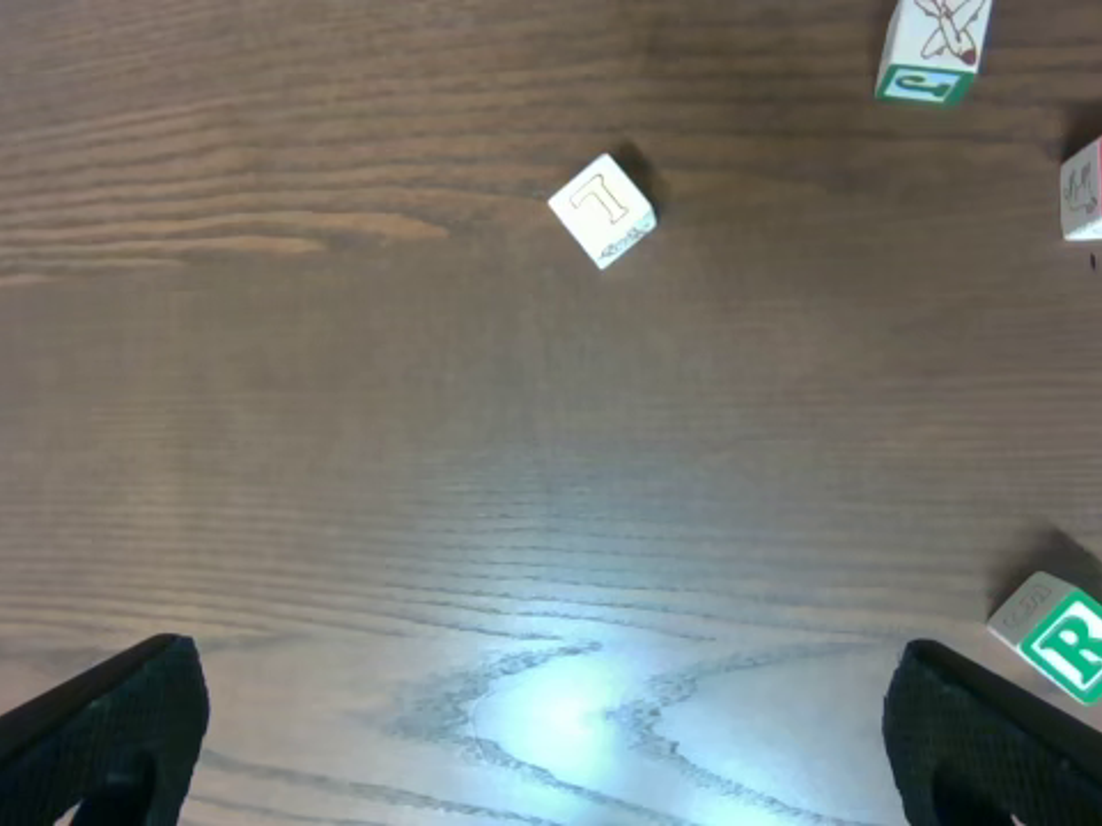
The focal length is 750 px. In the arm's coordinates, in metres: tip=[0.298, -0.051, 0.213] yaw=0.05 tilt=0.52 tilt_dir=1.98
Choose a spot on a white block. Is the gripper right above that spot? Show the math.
White block: at (937, 60)
Going straight down, the gripper lands at: (641, 510)
Gap right in the image ≈ 0.106 m
Gap up in the image ≈ 0.165 m
Image right, in the arm's axes = (cos(yaw), sin(yaw)) = (cos(0.05), sin(0.05)) = (0.999, 0.050)
Image up, in the arm's axes = (-sin(yaw), cos(yaw)) = (-0.050, 0.999)
Move = gap right * image right + gap up * image up = 0.106 * (0.999, 0.050) + 0.165 * (-0.050, 0.999) = (0.098, 0.170) m
New position = tip + move = (0.298, -0.051) + (0.098, 0.170) = (0.396, 0.119) m
Distance to move = sqrt(0.098^2 + 0.170^2) = 0.196 m
Lined up (within 0.02 m)? 0.196 >= 0.02, so no
